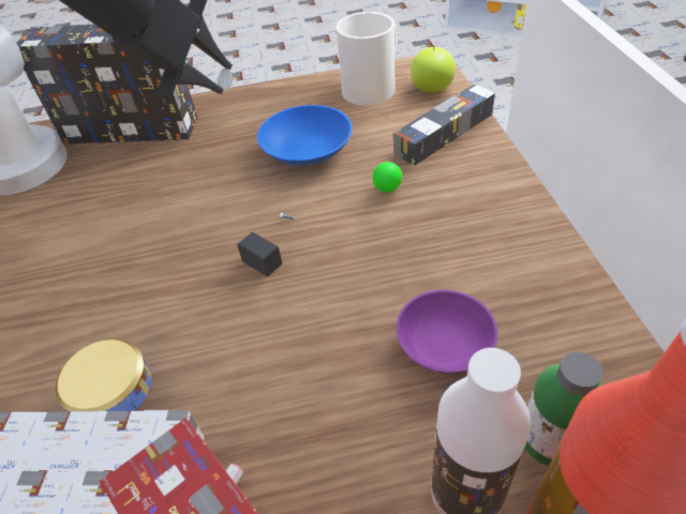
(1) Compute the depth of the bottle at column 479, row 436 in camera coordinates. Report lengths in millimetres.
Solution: 350 mm
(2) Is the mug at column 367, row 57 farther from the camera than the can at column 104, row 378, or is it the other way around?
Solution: The mug
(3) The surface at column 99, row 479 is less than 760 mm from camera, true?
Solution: Yes
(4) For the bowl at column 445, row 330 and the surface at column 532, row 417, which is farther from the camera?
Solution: The bowl at column 445, row 330
